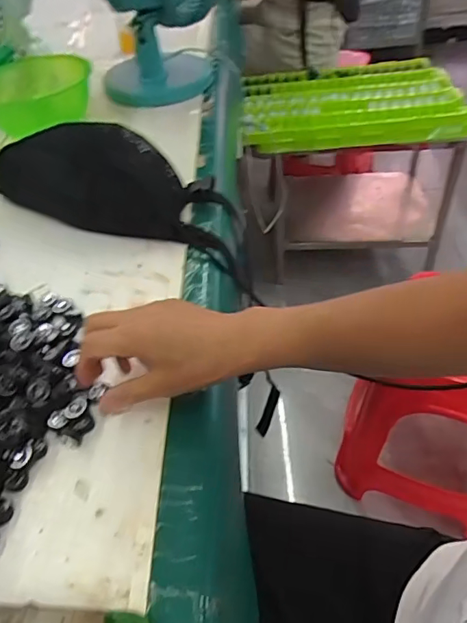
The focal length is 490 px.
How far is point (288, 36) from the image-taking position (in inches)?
61.69

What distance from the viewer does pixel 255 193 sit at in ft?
6.552

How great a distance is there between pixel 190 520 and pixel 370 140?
118.5cm

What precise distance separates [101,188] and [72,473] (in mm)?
332

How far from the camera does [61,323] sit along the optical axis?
47.8cm

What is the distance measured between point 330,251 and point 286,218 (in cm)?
34.3

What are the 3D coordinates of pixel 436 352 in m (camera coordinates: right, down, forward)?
(0.151, 0.030, 0.367)

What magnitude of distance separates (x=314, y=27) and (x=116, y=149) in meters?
1.287

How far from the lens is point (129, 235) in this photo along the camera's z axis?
574mm

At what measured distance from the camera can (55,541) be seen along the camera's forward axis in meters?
0.346

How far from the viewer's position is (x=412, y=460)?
1.238m

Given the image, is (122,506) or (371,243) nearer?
(122,506)

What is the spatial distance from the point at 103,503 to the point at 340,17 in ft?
5.409

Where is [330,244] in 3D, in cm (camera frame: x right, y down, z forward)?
(30.5, -21.2, 154.7)

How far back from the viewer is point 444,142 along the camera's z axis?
50.90 inches

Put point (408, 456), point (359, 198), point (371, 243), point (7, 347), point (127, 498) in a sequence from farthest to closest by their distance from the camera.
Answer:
point (359, 198)
point (371, 243)
point (408, 456)
point (7, 347)
point (127, 498)

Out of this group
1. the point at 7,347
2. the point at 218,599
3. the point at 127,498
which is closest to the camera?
the point at 218,599

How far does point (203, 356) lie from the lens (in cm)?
36.8

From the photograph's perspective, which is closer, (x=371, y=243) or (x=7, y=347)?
(x=7, y=347)

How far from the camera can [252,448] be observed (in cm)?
118.0

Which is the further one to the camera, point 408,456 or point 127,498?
point 408,456

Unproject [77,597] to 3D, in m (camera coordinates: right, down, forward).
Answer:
(-0.101, 0.185, 0.321)

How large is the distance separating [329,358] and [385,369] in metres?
0.048
